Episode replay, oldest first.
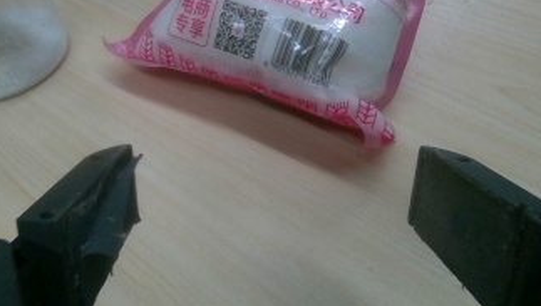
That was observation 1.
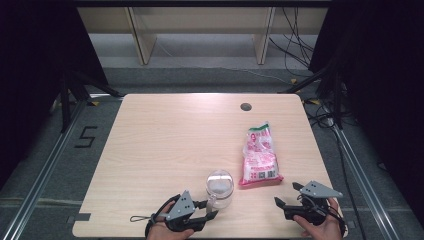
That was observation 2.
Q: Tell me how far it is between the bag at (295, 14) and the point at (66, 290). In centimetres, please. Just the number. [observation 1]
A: 13.0
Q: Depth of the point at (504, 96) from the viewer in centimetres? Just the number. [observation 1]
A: 20.0
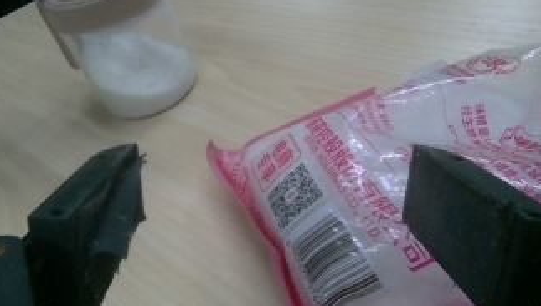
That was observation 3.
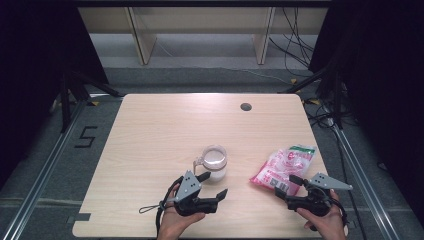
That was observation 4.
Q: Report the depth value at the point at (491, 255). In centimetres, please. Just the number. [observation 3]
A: 7.1
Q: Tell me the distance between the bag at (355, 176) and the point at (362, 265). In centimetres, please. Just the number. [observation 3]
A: 3.2
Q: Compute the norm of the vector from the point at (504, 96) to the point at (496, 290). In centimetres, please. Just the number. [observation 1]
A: 15.9
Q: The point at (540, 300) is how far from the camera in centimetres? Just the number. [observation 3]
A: 6.9
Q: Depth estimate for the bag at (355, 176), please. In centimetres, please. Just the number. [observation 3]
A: 13.3
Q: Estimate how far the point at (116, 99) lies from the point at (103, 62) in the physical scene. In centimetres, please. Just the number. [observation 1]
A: 3.3
